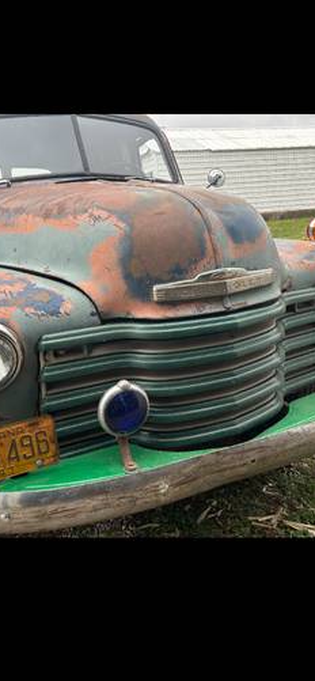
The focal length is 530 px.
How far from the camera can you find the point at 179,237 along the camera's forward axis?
2404 millimetres

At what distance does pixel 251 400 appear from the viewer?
2.46 m

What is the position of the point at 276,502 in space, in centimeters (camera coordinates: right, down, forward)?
(69, 94, 309)

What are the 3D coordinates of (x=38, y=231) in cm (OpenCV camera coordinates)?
(-60, -55, 265)

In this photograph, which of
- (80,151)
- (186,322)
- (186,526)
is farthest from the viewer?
(80,151)

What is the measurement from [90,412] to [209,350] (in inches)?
23.1

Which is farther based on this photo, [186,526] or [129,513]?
[186,526]

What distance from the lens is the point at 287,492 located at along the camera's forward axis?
3.18 metres

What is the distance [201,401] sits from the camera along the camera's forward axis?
2.34m

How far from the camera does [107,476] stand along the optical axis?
6.70 ft

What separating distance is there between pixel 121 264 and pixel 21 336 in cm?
56

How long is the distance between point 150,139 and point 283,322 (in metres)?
2.25

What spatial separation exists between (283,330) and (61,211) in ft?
4.26

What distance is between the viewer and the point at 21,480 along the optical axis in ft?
6.75

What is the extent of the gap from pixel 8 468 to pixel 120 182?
192cm

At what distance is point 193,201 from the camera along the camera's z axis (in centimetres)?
255

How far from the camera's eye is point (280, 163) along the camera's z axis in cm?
1801

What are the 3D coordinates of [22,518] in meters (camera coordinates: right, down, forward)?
(-0.49, 0.64, 1.91)

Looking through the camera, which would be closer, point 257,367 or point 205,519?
point 257,367

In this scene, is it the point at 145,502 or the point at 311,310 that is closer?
the point at 145,502

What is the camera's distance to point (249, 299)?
246 cm

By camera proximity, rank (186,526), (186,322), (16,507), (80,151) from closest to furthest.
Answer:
1. (16,507)
2. (186,322)
3. (186,526)
4. (80,151)

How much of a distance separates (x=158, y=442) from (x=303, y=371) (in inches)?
43.3
